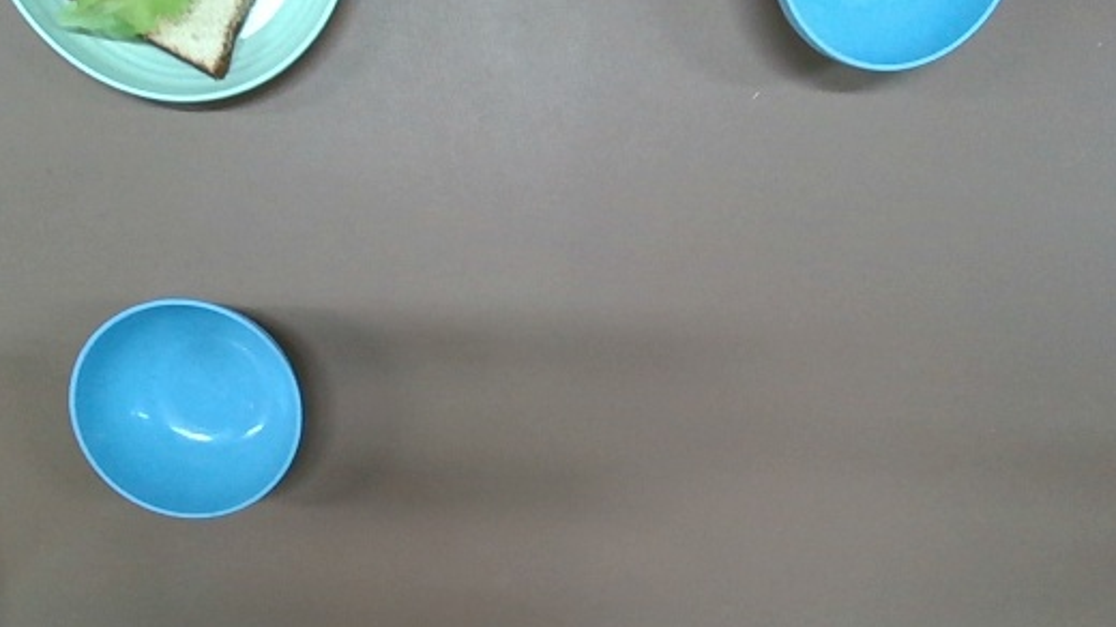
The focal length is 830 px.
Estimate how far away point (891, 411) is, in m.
0.57
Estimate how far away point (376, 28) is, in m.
0.48
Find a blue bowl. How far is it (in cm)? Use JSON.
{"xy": [185, 400], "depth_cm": 54.2}
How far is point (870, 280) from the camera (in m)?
0.54
